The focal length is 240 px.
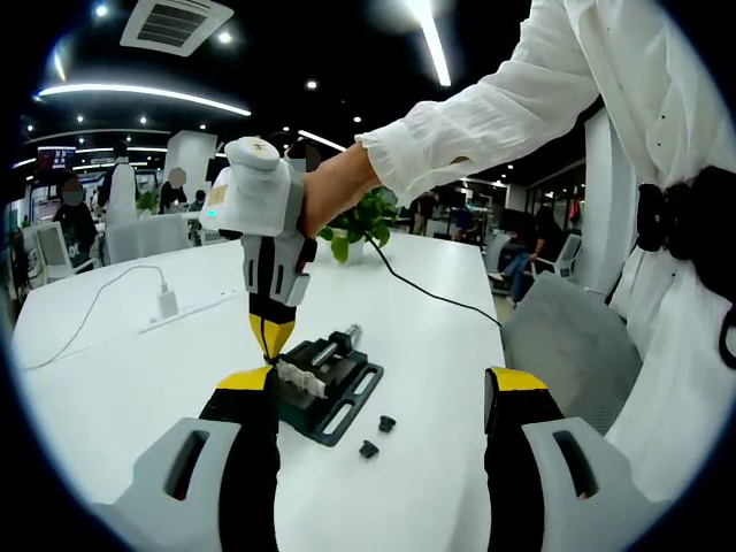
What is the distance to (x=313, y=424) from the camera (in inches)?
7.99

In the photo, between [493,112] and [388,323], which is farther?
[388,323]

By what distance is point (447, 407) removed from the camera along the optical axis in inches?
10.30

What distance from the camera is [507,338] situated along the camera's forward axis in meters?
0.421

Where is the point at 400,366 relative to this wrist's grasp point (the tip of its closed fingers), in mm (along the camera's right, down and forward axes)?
(35, 90, 232)

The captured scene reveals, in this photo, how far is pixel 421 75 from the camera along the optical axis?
2.346 m

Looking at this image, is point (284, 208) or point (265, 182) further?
point (284, 208)

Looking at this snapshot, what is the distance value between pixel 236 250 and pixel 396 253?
764mm

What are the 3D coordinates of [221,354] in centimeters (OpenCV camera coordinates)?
(-23.5, 13.2, 29.9)

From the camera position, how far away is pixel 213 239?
8.333ft

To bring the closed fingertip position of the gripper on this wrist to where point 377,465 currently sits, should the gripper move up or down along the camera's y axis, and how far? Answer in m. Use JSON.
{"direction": "down", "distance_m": 0.130}

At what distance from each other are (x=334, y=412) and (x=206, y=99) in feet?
13.382

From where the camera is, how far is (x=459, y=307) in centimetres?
60.8

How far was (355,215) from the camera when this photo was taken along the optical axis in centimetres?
79.4

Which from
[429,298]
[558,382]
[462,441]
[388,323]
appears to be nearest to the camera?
[462,441]

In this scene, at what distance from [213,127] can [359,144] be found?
5.666m

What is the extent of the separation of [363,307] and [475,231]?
13.157ft

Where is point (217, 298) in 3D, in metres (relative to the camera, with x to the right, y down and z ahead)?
(-0.369, 0.070, 0.481)

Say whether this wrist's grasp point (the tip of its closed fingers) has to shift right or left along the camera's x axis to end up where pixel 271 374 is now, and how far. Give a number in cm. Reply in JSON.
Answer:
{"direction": "left", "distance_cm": 5.1}

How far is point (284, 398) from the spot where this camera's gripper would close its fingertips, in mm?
146

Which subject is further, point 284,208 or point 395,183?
point 395,183

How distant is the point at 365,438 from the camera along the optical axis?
0.209m

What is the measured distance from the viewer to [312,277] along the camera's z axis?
0.717m

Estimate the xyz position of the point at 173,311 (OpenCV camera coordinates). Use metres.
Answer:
(-0.399, 0.084, 0.350)

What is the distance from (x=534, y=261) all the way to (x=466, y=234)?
204.3 cm

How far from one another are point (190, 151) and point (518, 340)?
5.766 metres

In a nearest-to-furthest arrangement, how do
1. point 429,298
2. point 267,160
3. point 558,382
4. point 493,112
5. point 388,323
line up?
1. point 267,160
2. point 493,112
3. point 558,382
4. point 388,323
5. point 429,298
